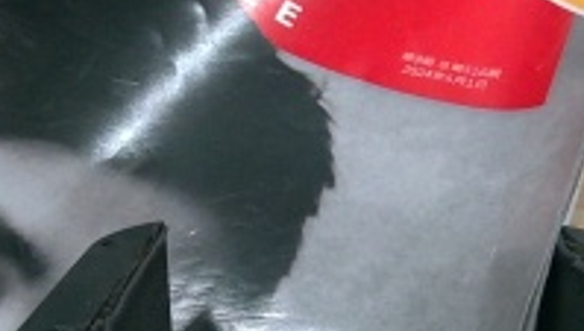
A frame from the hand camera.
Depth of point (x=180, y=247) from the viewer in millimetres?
roughly 99 mm

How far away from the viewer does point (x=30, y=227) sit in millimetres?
roughly 103 mm

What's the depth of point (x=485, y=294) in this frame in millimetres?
roughly 90 mm

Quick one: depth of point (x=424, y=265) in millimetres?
roughly 94 mm

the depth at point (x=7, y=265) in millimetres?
roughly 100 mm

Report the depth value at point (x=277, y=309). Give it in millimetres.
roughly 92 mm

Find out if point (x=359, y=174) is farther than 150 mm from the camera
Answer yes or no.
no

